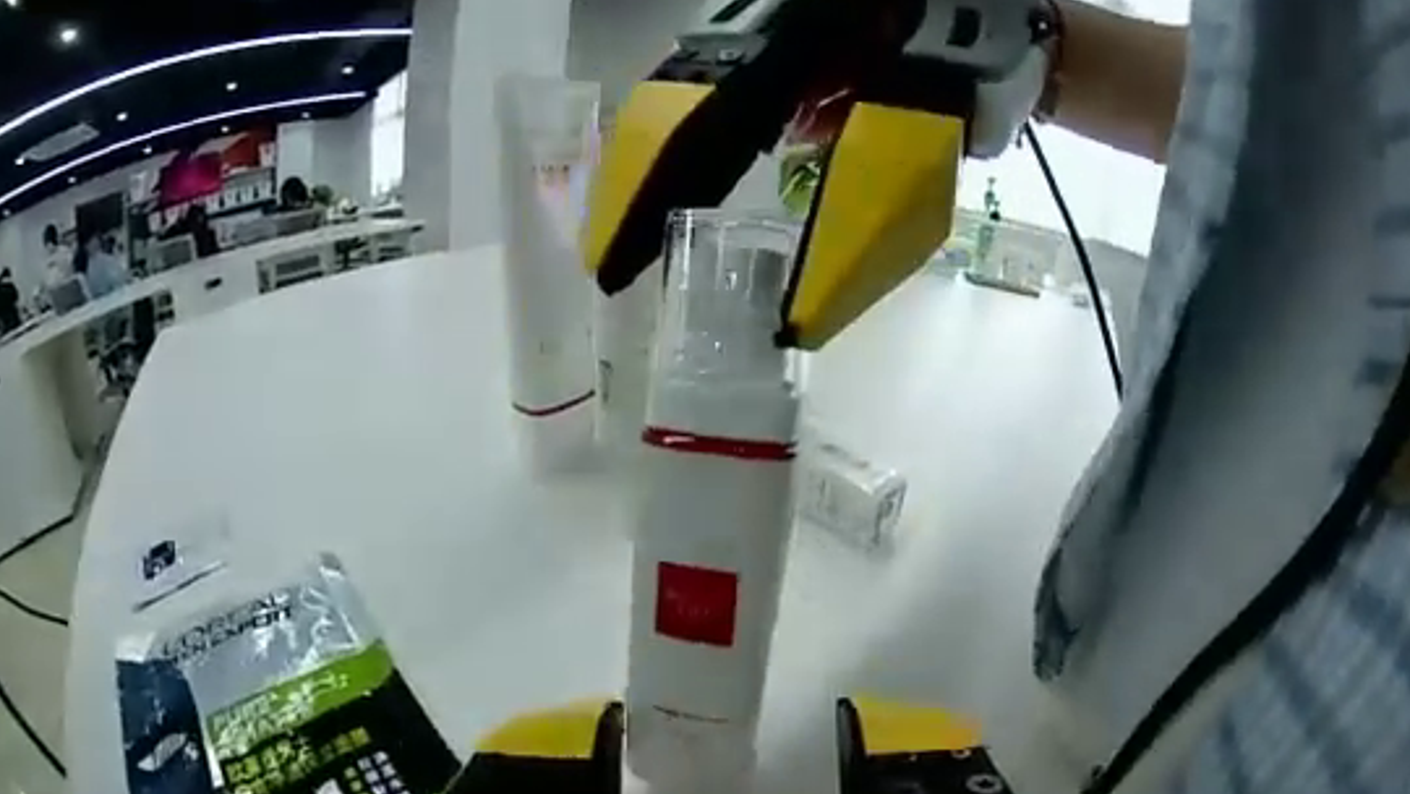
How far from the small white bottle at pixel (721, 440) is the white tube at pixel (547, 116)?
19 centimetres
check: width of the small white bottle at pixel (721, 440) < 4 centimetres?
Yes
